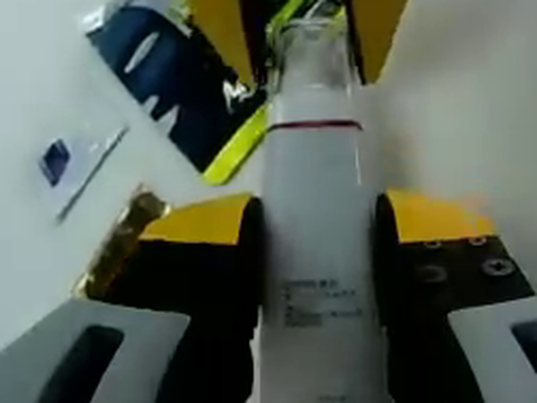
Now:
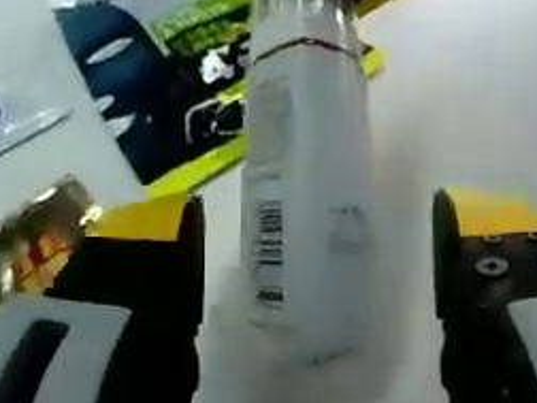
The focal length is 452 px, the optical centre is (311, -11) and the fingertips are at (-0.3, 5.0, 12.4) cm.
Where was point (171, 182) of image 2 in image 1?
[223, 161]
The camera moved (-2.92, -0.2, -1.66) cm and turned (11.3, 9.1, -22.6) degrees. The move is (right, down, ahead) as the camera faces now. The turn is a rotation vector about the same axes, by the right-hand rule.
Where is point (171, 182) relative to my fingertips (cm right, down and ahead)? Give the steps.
Match in image 1: (223, 161)
Lens distortion: significant, but it mostly cancels in the depth
Without the rotation = (223, 161) rotated by (-11.3, -9.1, 22.6) degrees = (45, 213)
Shift in x = 45 - 171 = -126 px
Pixels from centre = 45 - 311 = -266 px
Depth = (focal length * move right - pixels from centre * move ahead) / shift = (452 * (-2.92) - (-266) * (-1.66)) / (-126) = (-1319.84 - 441.56) / (-126) = -1761.4 / (-126) = 14.0 cm
Right of the camera ~ -4.8 cm
Down from the camera ~ 6.6 cm
From the fingertips = (right, down, depth) - fingertips = (-4.8, 6.6, 14.0) - (-0.3, 5.0, 12.4) = (-4.5, 1.6, 1.6) cm
Between the fingers? no
